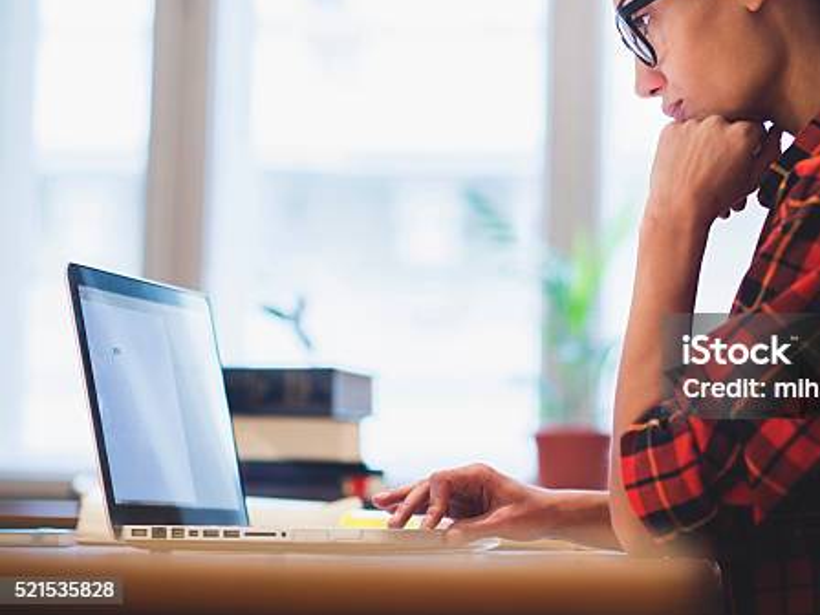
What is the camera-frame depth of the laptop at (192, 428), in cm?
243.0
